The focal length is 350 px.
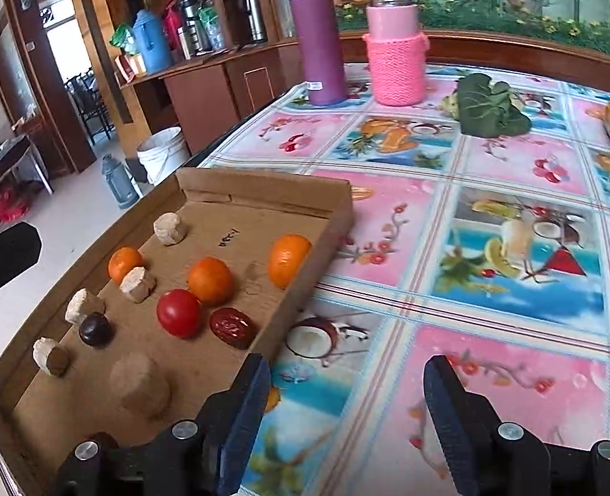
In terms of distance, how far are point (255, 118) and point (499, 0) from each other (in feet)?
3.614

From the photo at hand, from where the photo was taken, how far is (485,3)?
92.0 centimetres

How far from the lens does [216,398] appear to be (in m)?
0.087

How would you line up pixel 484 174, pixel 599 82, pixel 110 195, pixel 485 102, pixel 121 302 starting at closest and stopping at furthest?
pixel 121 302 < pixel 484 174 < pixel 485 102 < pixel 599 82 < pixel 110 195

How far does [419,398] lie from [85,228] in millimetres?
2496

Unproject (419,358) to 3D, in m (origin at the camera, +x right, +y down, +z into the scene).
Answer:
(0.062, 0.061, 0.180)

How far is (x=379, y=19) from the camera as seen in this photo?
37.6cm

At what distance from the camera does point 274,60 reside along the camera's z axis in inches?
54.32

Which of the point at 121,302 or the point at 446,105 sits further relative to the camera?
the point at 446,105

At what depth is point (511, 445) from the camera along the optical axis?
0.059m

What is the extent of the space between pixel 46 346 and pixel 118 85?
2149mm

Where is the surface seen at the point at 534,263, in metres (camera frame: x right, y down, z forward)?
(0.158, 0.009, 0.207)

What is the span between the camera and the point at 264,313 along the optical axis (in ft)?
0.740

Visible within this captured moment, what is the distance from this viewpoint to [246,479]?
149mm

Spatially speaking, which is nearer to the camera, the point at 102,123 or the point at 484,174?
the point at 484,174

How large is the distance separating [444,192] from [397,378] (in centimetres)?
17.5

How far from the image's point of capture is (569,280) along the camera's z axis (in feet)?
0.618

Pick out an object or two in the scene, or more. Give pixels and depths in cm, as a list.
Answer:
- flat cardboard tray [339, 207]: 23.9 cm
- red tomato [179, 313]: 20.9 cm
- purple flask [319, 41]: 44.1 cm
- knitted sleeve [396, 47]: 38.7 cm
